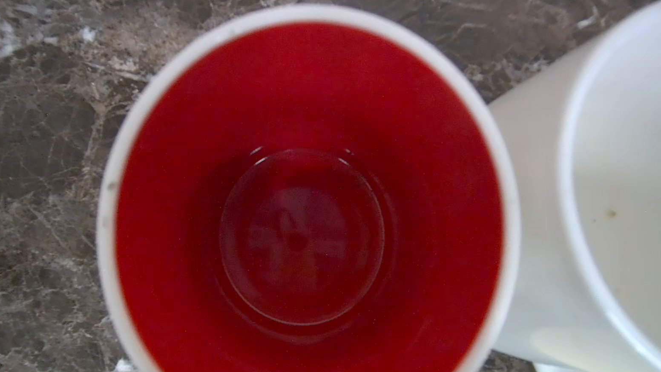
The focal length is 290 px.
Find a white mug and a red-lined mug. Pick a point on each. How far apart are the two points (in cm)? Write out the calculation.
White mug: pixel (632, 324), depth ≈ 5.3 cm
Red-lined mug: pixel (308, 215), depth ≈ 13.4 cm
Gap in the image plane ≈ 6.3 cm
Depth gap = 13.4 - 5.3 = 8.1 cm
Straight-line distance = √(gap in the image plane² + depth gap²) = √(6.3² + 8.1²) = 10.3 cm
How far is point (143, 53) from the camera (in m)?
0.153
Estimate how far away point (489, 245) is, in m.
0.062
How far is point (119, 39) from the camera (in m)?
0.154
